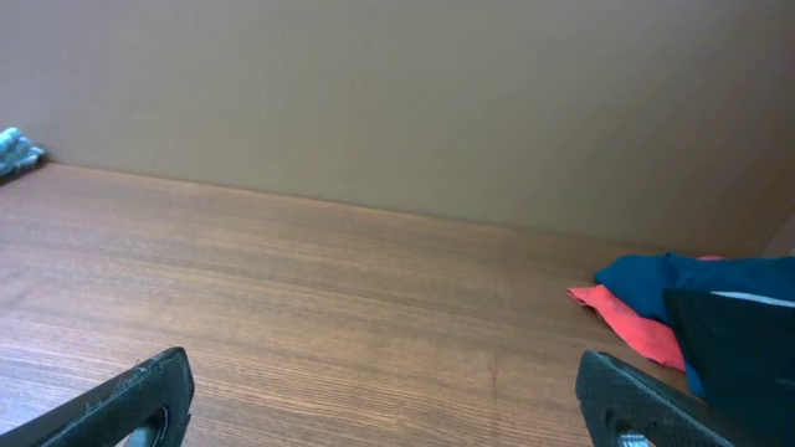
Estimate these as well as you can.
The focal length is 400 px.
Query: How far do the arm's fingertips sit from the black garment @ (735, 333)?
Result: 39.5 centimeters
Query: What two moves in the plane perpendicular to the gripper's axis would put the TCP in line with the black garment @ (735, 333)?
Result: right by 29.6 centimeters / down by 16.1 centimeters
